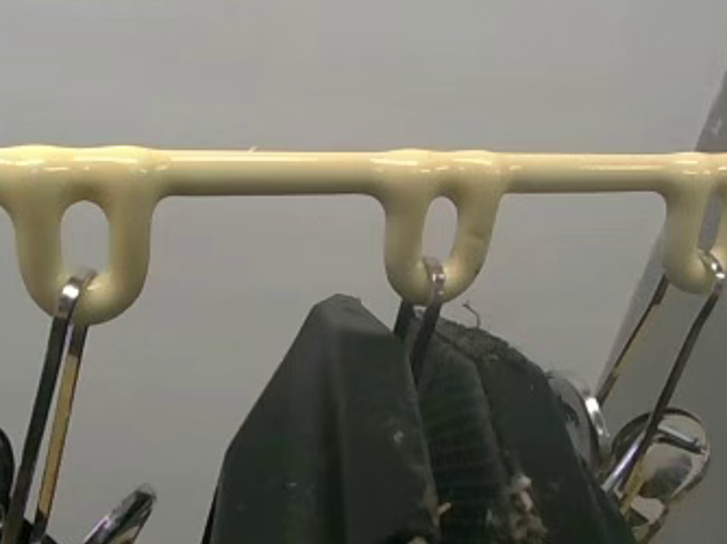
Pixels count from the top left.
Operator: how far past the spot at (297, 373) is the spot at (684, 120), depth-wise
Reply in plain English.
Robot: About 85.2 centimetres further away.
Operator: Is the spot at (275, 416) more in the foreground than the spot at (617, 172)?
Robot: yes
Operator: What is the depth value of the spot at (310, 490)? Reply in plain English.
Robot: It's 6.5 centimetres away.
Operator: I want to know how far the spot at (247, 442) is from the camera. Reply in plain English.
Robot: Depth: 7.5 centimetres.
Operator: Guess how far the spot at (643, 168) is from the lens. Reply in plain English.
Robot: The depth is 12.5 centimetres.
